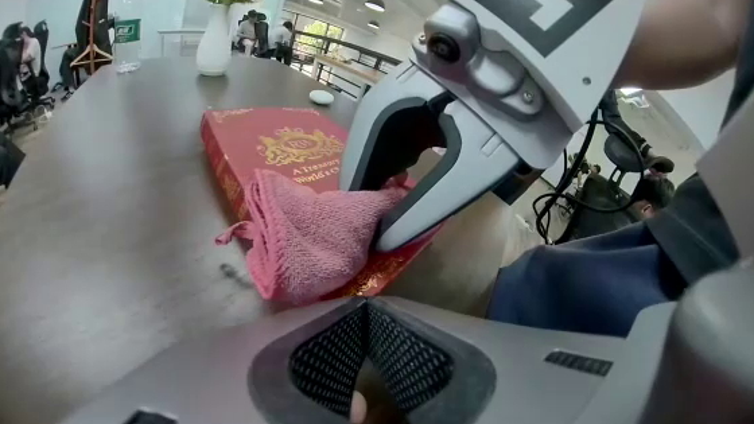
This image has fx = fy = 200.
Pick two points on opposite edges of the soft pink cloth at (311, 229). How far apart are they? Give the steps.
True size ≈ 8.2 cm
Endpoints: (246, 191), (365, 260)
Size in pixels = √((365 - 246)² + (260 - 191)²) = 138 px
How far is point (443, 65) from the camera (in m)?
0.108
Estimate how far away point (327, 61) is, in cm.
193.3
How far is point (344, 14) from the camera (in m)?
4.248
